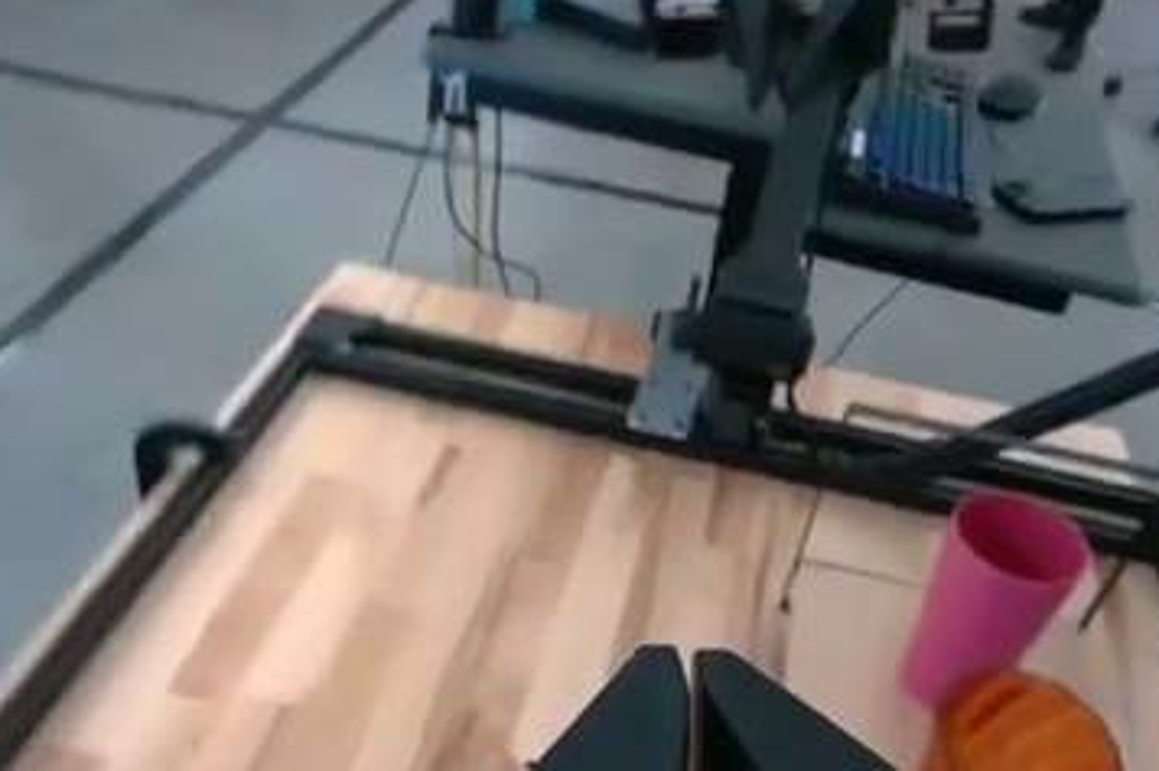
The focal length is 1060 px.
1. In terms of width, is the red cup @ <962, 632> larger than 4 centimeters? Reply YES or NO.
YES
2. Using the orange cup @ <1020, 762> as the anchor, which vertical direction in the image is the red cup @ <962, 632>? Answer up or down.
up
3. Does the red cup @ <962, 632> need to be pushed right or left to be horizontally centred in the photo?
left
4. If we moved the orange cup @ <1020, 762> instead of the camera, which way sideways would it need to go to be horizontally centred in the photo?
left
